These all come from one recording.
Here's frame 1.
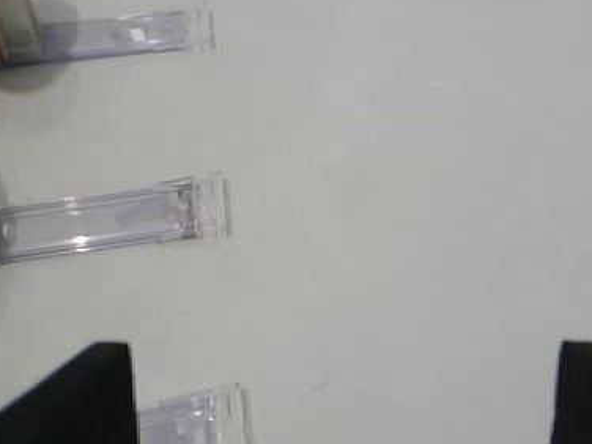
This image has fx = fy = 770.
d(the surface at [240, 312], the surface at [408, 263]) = 87 mm.
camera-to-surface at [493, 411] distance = 333 mm.
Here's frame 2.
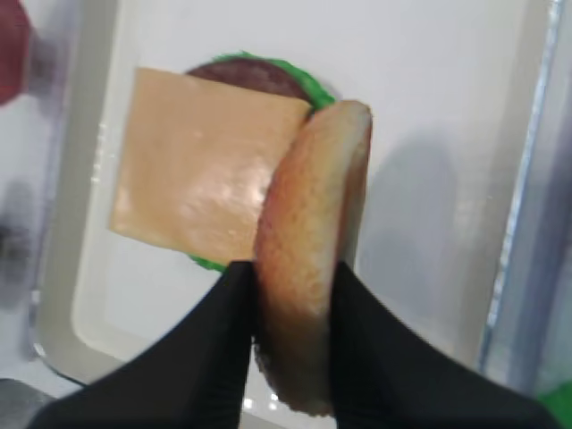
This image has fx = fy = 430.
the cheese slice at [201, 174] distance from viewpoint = 205 mm.
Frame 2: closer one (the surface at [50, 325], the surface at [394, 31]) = The surface at [394, 31].
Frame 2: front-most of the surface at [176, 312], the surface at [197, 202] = The surface at [197, 202].
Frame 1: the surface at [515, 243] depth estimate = 385 mm.
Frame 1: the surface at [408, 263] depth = 382 mm.
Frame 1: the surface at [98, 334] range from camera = 370 mm.
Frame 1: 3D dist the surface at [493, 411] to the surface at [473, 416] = 9 mm.
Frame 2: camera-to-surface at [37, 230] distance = 275 mm.
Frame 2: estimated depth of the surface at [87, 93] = 269 mm.
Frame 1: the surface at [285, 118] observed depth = 447 mm.
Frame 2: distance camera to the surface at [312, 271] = 98 mm.
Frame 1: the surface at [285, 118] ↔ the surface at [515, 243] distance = 150 mm.
